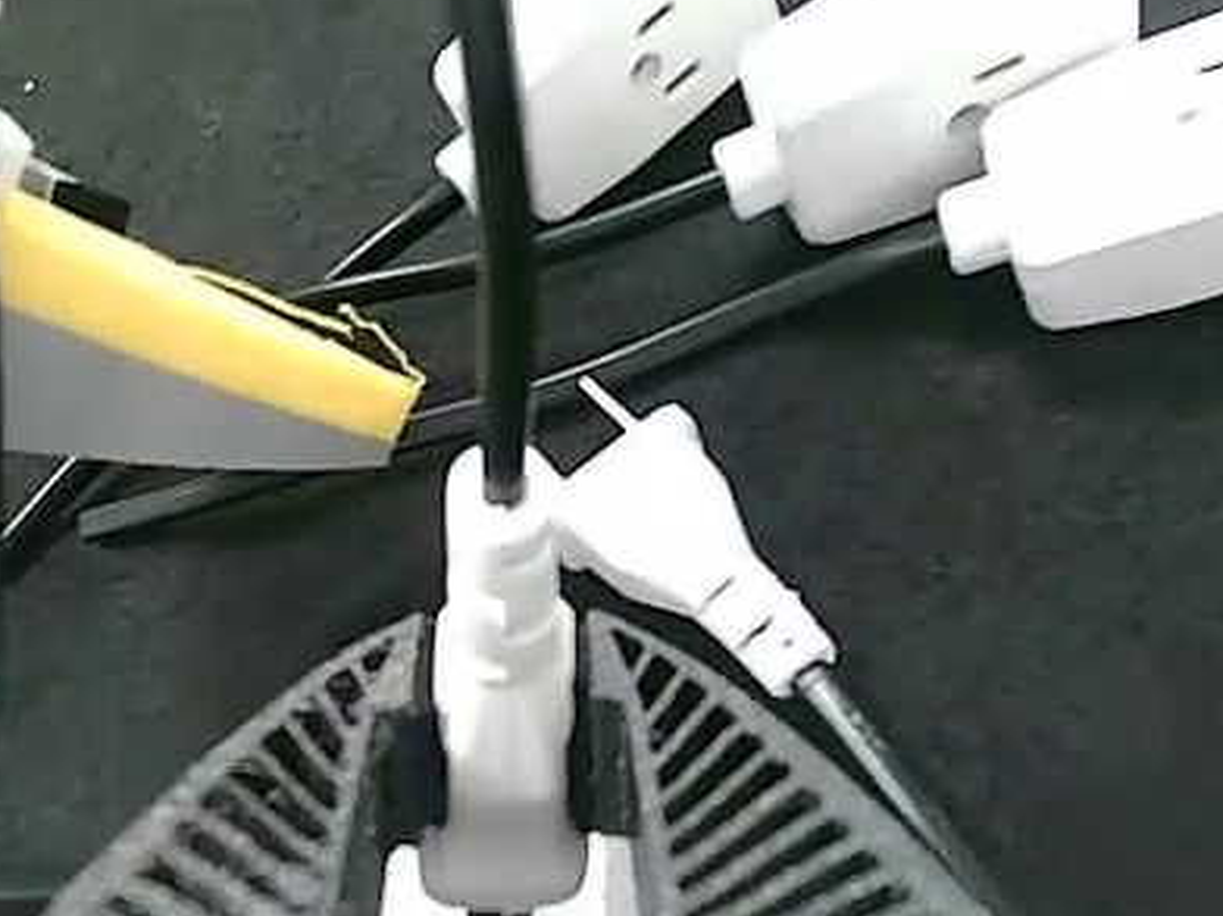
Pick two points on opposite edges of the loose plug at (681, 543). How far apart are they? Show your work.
Physical size: about 1.9 cm
Opposite edges: (611, 586), (736, 510)
Size in pixels = sqrt((736 - 611)^2 + (586 - 510)^2) = 146 px
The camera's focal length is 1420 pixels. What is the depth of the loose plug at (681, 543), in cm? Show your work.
Distance from the camera = focal length * physical size / size in pixels = 1420 * 1.9 / 146 = 18.5 cm
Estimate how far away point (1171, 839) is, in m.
0.148
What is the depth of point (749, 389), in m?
0.193
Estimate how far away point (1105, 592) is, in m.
0.163
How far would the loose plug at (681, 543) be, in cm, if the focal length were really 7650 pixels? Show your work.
Distance from the camera = focal length * physical size / size in pixels = 7650 * 1.9 / 146 = 99.6 cm
